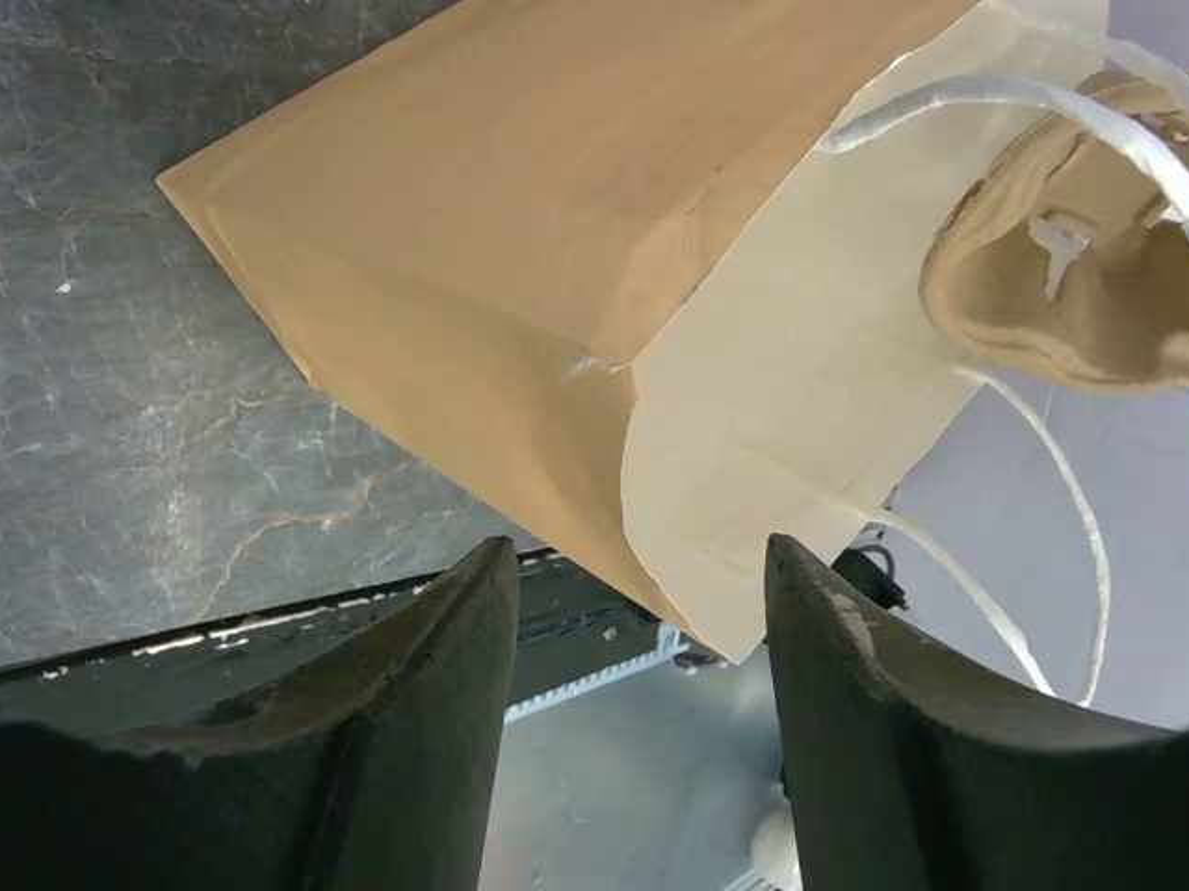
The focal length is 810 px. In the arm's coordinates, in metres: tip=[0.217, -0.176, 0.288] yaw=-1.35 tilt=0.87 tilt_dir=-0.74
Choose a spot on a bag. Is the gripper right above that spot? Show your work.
Bag: at (534, 231)
Where the gripper would land: (165, 293)
Offset right in the image ≈ 0.018 m
Offset up in the image ≈ 0.050 m
Image right, in the arm's axes = (cos(yaw), sin(yaw)) = (cos(-1.35), sin(-1.35)) = (0.219, -0.976)
Image up, in the arm's axes = (-sin(yaw), cos(yaw)) = (0.976, 0.219)
Move = offset right · image right + offset up · image up = 0.018 · (0.219, -0.976) + 0.050 · (0.976, 0.219) = (0.053, -0.007) m
New position = tip + move = (0.217, -0.176) + (0.053, -0.007) = (0.270, -0.183) m
Distance to move = √(0.053² + (-0.007)²) = 0.053 m
Lined up (within 0.02 m)? 0.053 ≥ 0.02, so no
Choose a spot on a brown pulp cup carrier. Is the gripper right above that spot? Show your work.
Brown pulp cup carrier: at (1158, 316)
Where the gripper would land: (165, 293)
Offset right in the image ≈ 0.204 m
Offset up in the image ≈ 0.011 m (measured in the arm's xy plane; from this camera angle, the point appears below the landing spot)
Image right, in the arm's axes = (cos(yaw), sin(yaw)) = (cos(-1.35), sin(-1.35)) = (0.219, -0.976)
Image up, in the arm's axes = (-sin(yaw), cos(yaw)) = (0.976, 0.219)
Move = offset right · image right + offset up · image up = 0.204 · (0.219, -0.976) + 0.011 · (0.976, 0.219) = (0.055, -0.197) m
New position = tip + move = (0.217, -0.176) + (0.055, -0.197) = (0.272, -0.373) m
Distance to move = √(0.055² + (-0.197)²) = 0.205 m
Lined up (within 0.02 m)? 0.205 ≥ 0.02, so no
